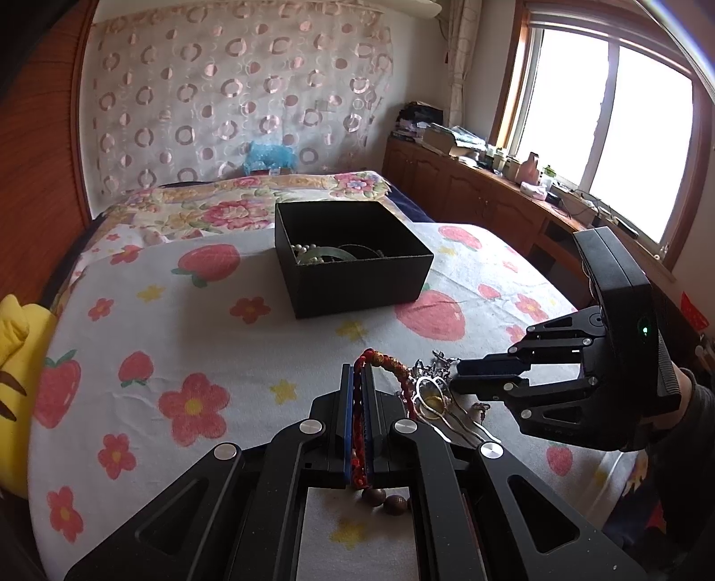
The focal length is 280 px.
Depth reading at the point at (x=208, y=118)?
1.375 meters.
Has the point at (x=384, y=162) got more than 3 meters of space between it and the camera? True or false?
False.
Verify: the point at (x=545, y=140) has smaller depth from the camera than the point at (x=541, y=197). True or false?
False.
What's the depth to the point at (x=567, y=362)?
0.168 meters.
